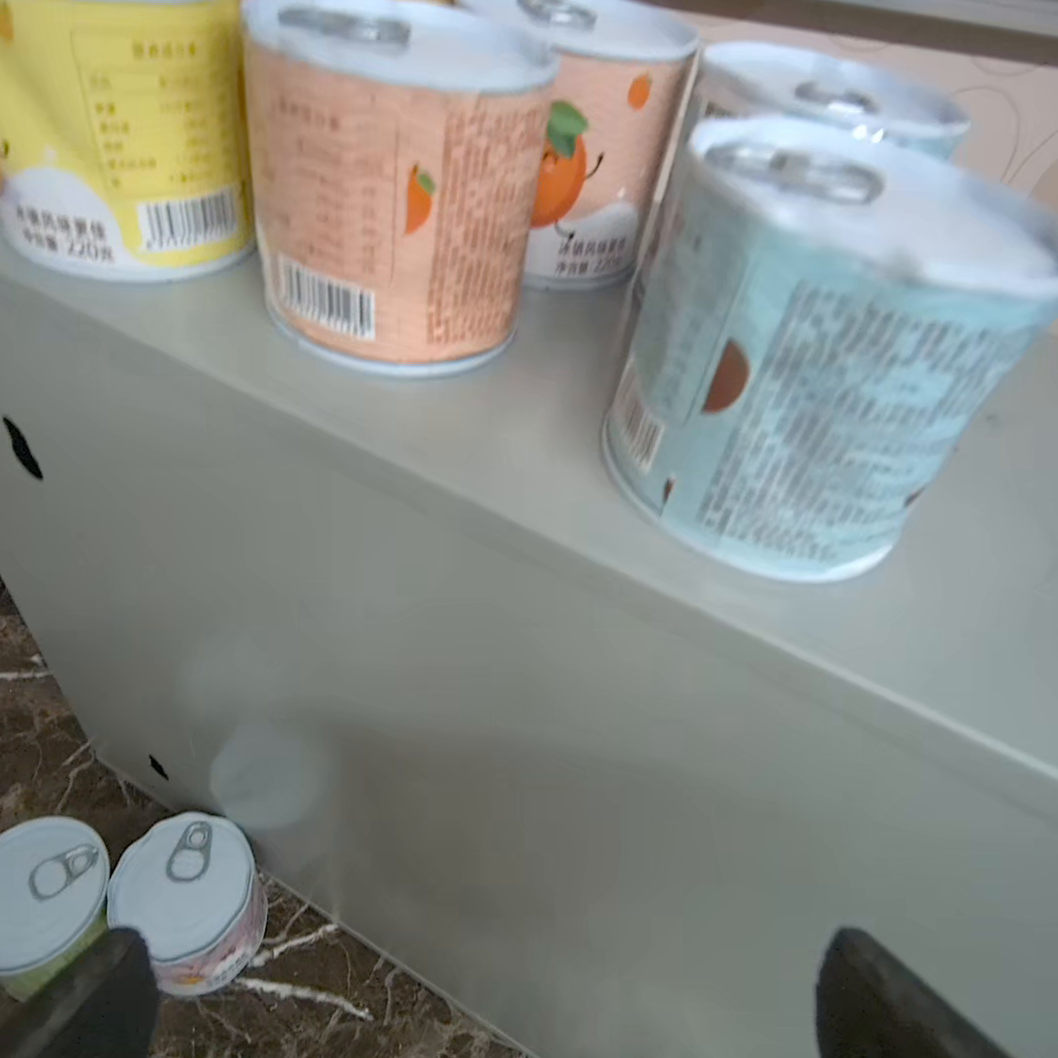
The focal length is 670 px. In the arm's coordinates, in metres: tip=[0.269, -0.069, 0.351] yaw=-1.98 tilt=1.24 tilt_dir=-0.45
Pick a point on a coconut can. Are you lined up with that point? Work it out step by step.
Coconut can: at (854, 283)
Going straight down, the gripper lands at: (478, 978)
Error right in the picture ≈ 0.054 m
Error up in the picture ≈ 0.081 m
Picture right, in the arm's axes = (cos(yaw), sin(yaw)) = (cos(-1.98), sin(-1.98)) = (-0.398, -0.917)
Picture up, in the arm's axes = (-sin(yaw), cos(yaw)) = (0.917, -0.398)
Move = error right * picture right + error up * picture up = 0.054 * (-0.398, -0.917) + 0.081 * (0.917, -0.398) = (0.053, -0.082) m
New position = tip + move = (0.269, -0.069) + (0.053, -0.082) = (0.322, -0.151) m
Length of the move = sqrt(0.053^2 + (-0.082)^2) = 0.098 m
Lined up (within 0.02 m)? 0.098 >= 0.02, so no
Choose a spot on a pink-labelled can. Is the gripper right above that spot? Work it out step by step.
Pink-labelled can: at (188, 894)
Going straight down, the gripper lands at: (478, 978)
Error right in the picture ≈ -0.119 m
Error up in the picture ≈ 0.118 m
Picture right, in the arm's axes = (cos(yaw), sin(yaw)) = (cos(-1.98), sin(-1.98)) = (-0.398, -0.917)
Picture up, in the arm's axes = (-sin(yaw), cos(yaw)) = (0.917, -0.398)
Move = error right * picture right + error up * picture up = -0.119 * (-0.398, -0.917) + 0.118 * (0.917, -0.398) = (0.156, 0.062) m
New position = tip + move = (0.269, -0.069) + (0.156, 0.062) = (0.425, -0.007) m
Length of the move = sqrt(0.156^2 + 0.062^2) = 0.168 m
Lined up (within 0.02 m)? 0.168 >= 0.02, so no
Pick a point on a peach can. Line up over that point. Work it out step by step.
Peach can: at (627, 47)
Going straight down, the gripper lands at: (478, 978)
Error right in the picture ≈ 0.032 m
Error up in the picture ≈ 0.196 m
Picture right, in the arm's axes = (cos(yaw), sin(yaw)) = (cos(-1.98), sin(-1.98)) = (-0.398, -0.917)
Picture up, in the arm's axes = (-sin(yaw), cos(yaw)) = (0.917, -0.398)
Move = error right * picture right + error up * picture up = 0.032 * (-0.398, -0.917) + 0.196 * (0.917, -0.398) = (0.167, -0.107) m
New position = tip + move = (0.269, -0.069) + (0.167, -0.107) = (0.436, -0.176) m
Length of the move = sqrt(0.167^2 + (-0.107)^2) = 0.198 m
Lined up before moving (within 0.02 m)? 0.198 >= 0.02, so no
